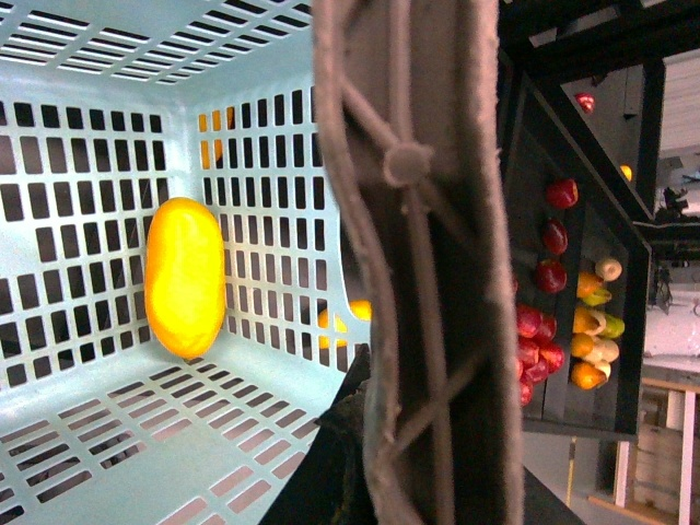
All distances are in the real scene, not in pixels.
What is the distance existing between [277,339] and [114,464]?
0.448ft

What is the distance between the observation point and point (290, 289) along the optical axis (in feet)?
1.001

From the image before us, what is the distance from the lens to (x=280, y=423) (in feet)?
0.904

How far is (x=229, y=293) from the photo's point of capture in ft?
1.127

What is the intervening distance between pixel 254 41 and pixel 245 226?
124mm

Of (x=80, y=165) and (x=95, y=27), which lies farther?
(x=80, y=165)

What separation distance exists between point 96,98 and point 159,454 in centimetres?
22.3

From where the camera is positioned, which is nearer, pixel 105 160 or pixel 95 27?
pixel 95 27

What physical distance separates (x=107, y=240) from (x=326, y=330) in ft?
0.523

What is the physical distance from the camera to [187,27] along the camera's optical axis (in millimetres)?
211

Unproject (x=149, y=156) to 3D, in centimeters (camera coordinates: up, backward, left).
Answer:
(7.8, -30.4, 14.0)

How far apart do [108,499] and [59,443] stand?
58 millimetres

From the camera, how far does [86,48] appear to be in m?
0.223

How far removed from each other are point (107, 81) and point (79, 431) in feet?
0.711

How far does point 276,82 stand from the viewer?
273 millimetres

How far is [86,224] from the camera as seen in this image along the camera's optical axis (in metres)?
0.284

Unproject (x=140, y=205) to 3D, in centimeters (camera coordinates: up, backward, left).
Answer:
(4.4, -30.3, 14.6)

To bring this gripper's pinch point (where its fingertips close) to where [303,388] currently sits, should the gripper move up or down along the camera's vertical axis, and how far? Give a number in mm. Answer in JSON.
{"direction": "down", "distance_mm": 62}

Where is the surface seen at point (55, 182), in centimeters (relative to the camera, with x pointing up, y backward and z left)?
(5.3, -26.4, 18.0)

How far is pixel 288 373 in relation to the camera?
314mm

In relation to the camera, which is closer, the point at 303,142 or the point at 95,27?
the point at 95,27

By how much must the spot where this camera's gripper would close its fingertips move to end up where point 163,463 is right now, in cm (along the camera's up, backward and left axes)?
(-8.5, -13.6, 11.1)

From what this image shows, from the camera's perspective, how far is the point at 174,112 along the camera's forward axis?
0.313 meters

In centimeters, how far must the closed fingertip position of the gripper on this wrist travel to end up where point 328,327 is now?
19.6
